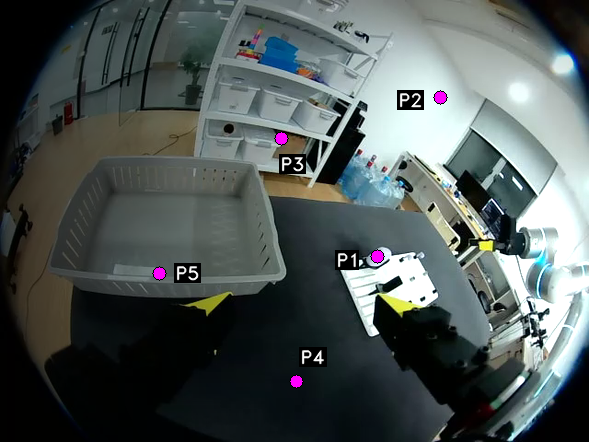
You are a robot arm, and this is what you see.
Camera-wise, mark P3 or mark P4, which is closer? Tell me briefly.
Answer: The nearer one is mark P4.
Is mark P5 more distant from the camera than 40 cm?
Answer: No.
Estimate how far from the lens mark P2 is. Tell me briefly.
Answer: 173.9 cm, roughly.
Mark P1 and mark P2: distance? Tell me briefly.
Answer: Straight line: 289.7 cm.
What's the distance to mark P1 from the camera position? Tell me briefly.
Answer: 35.9 cm, roughly.
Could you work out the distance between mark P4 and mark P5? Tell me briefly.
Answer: About 24.5 cm apart.
